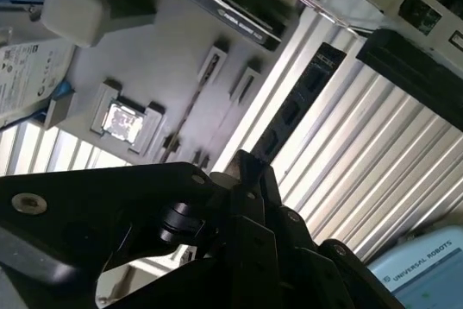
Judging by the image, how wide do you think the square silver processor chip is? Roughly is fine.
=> 4 centimeters
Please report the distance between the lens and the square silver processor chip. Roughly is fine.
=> 34 centimeters
